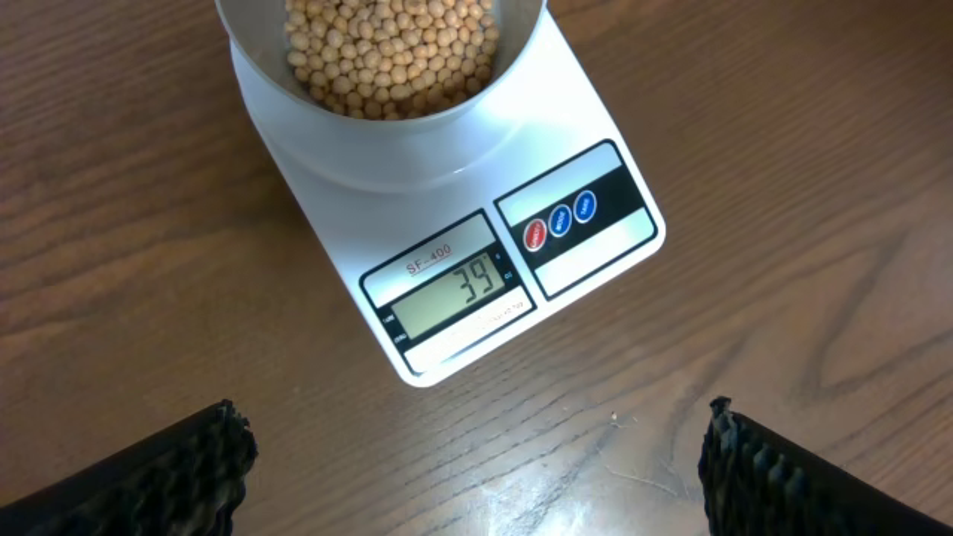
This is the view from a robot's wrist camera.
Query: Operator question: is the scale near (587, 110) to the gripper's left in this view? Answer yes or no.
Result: No.
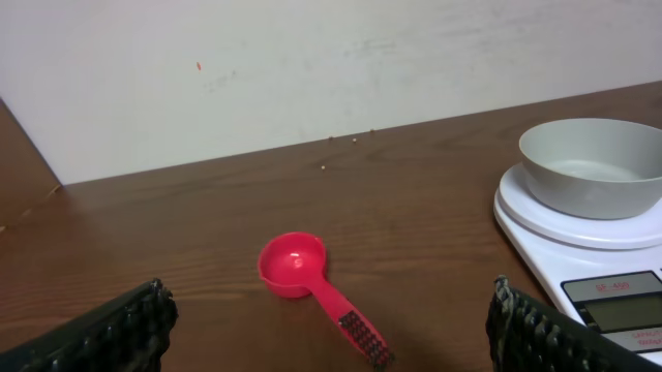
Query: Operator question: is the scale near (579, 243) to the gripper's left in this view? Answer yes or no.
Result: No.
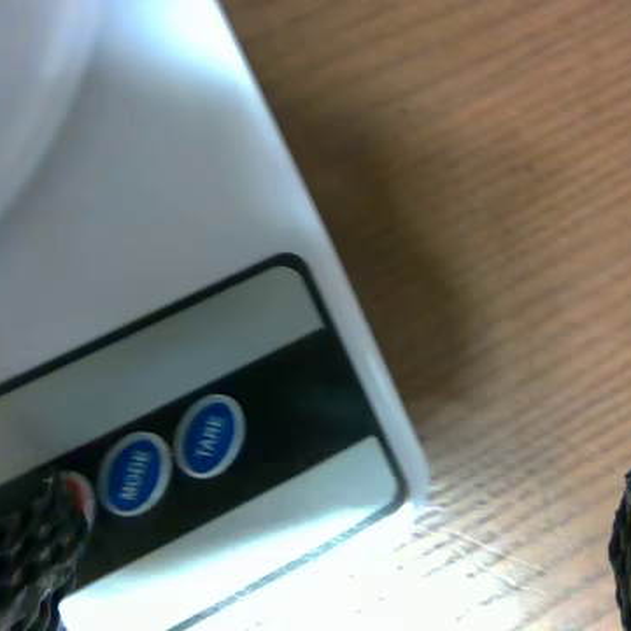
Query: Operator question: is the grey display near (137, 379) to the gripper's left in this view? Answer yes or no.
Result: Yes.
